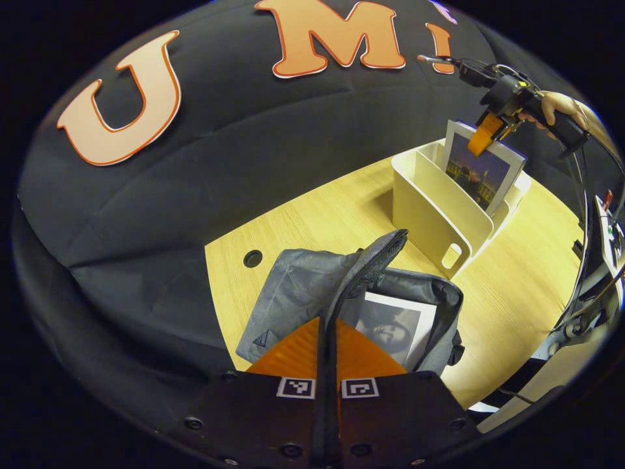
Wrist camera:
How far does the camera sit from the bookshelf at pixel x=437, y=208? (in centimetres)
32.3 cm
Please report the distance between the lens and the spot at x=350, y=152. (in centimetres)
58.1 cm
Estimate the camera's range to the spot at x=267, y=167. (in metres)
0.503 m
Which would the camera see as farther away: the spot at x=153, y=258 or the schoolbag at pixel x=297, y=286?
the spot at x=153, y=258
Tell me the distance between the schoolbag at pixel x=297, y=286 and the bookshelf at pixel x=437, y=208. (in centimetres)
33.5 cm
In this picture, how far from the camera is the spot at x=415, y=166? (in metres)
0.424 m
